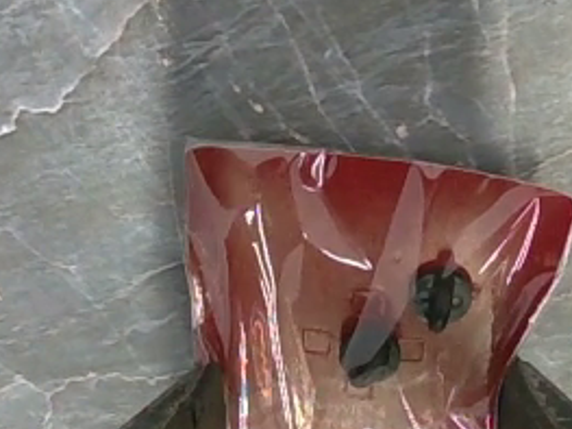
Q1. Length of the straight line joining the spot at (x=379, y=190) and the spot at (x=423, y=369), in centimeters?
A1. 3.4 cm

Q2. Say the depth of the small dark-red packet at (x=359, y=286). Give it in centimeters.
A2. 13.9 cm

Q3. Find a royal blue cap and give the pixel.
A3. Not in the image

